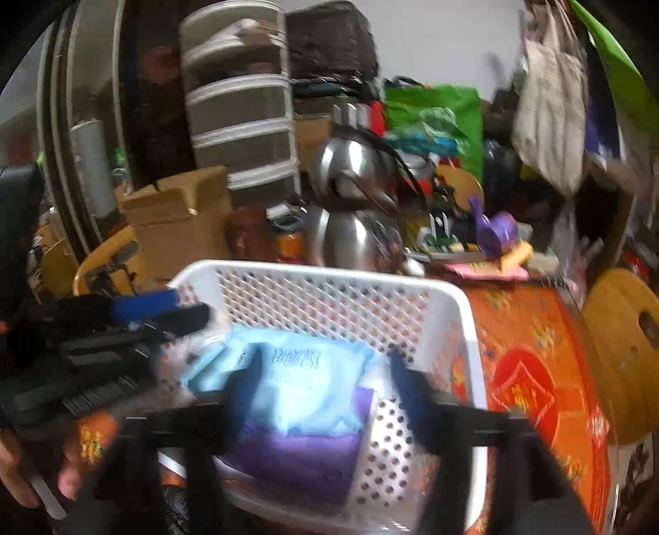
<question>Camera-wise, point x=436, y=352 or point x=146, y=145, which is closer?</question>
<answer>Point x=436, y=352, by the look of it.</answer>
<question>Which one is closer up, point x=179, y=153 or point x=192, y=211?</question>
<answer>It's point x=192, y=211.</answer>
<question>Say how far point x=436, y=352 is from point x=402, y=191.</question>
<answer>It comes to 20.1 cm.</answer>
<question>farther from camera: point x=335, y=171 than point x=304, y=268?</question>
<answer>Yes</answer>
<question>What distance is there between point x=304, y=268 and point x=192, y=211?</question>
<answer>Approximately 23.8 cm.</answer>
